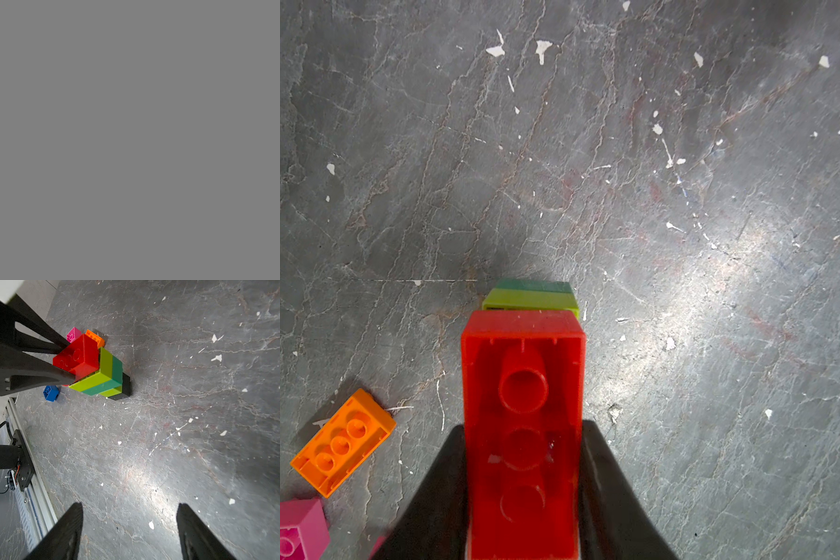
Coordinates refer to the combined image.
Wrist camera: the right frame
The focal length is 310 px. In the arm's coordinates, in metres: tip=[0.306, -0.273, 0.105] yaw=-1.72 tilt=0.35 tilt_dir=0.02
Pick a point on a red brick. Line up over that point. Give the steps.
Red brick: pixel (523, 389)
Spot straight below the gripper: (524, 445)
Gap right in the picture ≈ 0.000 m
Gap up in the picture ≈ 0.024 m
Picture right, in the arm's axes = (cos(yaw), sin(yaw)) = (cos(-1.72), sin(-1.72)) = (-0.149, -0.989)
Picture up, in the arm's axes = (-sin(yaw), cos(yaw)) = (0.989, -0.149)
Move = gap right × picture right + gap up × picture up = 0.000 × (-0.149, -0.989) + 0.024 × (0.989, -0.149) = (0.024, -0.004) m
New position = tip + move = (0.306, -0.273) + (0.024, -0.004) = (0.330, -0.277) m
Length of the move = √(0.024² + (-0.004)²) = 0.024 m
Already lined up (within 0.02 m)? 0.024 ≥ 0.02, so no
